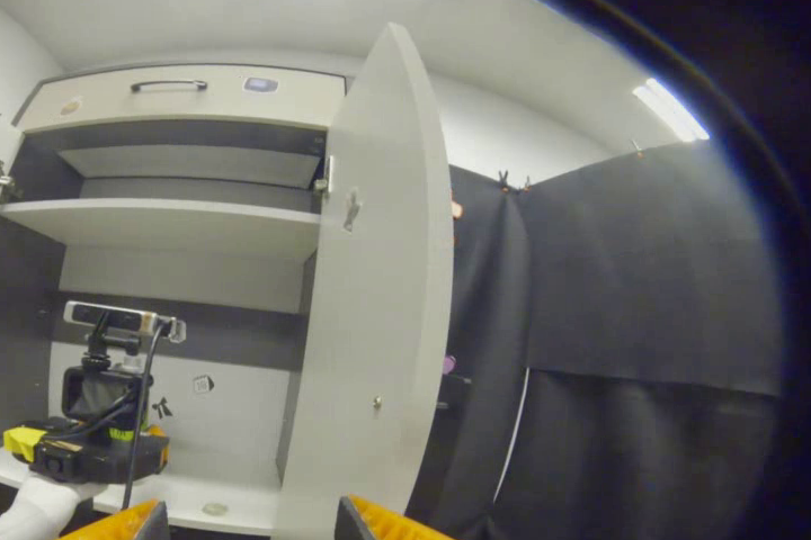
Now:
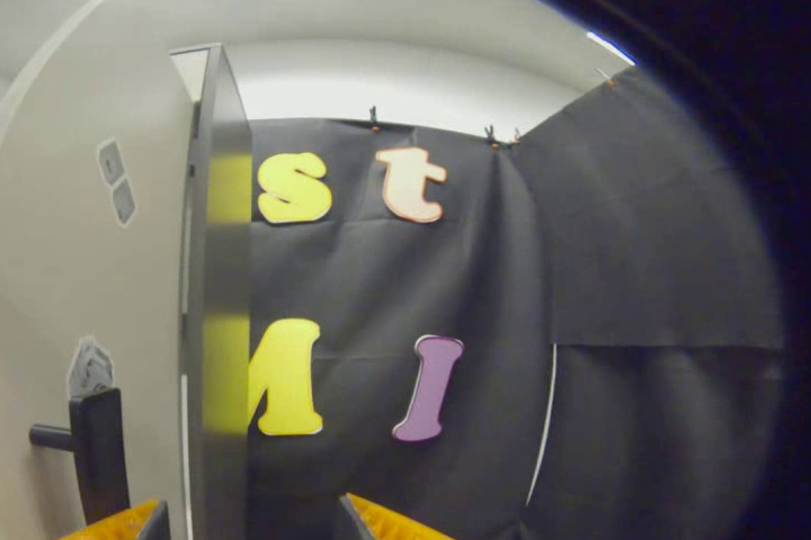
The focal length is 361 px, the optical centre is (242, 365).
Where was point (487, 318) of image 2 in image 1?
[477, 340]
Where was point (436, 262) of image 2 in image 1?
hidden
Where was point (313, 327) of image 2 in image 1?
hidden
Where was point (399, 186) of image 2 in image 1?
hidden
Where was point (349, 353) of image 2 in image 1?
hidden
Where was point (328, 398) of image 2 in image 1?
hidden
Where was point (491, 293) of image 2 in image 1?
[483, 319]
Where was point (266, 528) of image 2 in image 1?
hidden
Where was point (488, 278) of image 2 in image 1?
[482, 307]
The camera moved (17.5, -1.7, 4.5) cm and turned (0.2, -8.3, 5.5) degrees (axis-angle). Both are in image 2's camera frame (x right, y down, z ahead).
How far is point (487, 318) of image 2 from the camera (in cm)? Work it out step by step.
In image 1: (477, 340)
Lens distortion: too large to triangulate
Estimated depth ≈ 66.9 cm
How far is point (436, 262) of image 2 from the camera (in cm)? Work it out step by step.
In image 1: hidden, so can't triangulate
Estimated depth ≈ 67.8 cm
